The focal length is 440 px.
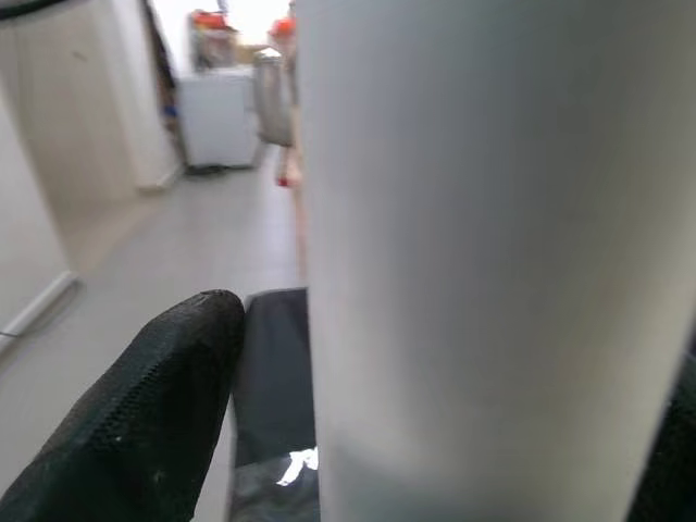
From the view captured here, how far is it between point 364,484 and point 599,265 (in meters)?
0.04

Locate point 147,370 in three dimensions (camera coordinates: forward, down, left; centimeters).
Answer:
(6.3, 1.7, 2.9)

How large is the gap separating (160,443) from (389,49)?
6.0cm

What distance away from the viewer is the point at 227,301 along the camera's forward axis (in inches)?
3.49

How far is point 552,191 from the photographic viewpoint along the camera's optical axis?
0.04 m

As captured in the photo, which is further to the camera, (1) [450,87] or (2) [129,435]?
(2) [129,435]

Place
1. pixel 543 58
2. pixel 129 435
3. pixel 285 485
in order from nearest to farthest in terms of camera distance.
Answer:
pixel 543 58 → pixel 129 435 → pixel 285 485

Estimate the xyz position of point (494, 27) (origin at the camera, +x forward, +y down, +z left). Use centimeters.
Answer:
(3.6, -1.8, -1.2)

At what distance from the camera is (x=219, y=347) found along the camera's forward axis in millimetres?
77

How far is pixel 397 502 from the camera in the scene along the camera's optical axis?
6.1cm

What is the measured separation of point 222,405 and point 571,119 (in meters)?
0.07

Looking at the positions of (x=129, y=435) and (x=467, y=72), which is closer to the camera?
(x=467, y=72)

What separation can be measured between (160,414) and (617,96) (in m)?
0.07

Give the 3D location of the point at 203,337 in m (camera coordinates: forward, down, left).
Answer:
(0.073, 0.014, 0.024)

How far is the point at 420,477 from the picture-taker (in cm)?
5.8

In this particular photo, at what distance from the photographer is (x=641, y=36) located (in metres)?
0.04

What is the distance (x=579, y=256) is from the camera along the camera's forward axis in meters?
0.04

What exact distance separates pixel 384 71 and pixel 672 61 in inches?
0.94

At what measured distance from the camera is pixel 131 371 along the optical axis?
0.06m

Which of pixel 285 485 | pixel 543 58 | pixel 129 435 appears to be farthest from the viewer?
pixel 285 485

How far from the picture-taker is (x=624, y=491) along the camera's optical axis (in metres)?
0.06

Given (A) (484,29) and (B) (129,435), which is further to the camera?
(B) (129,435)
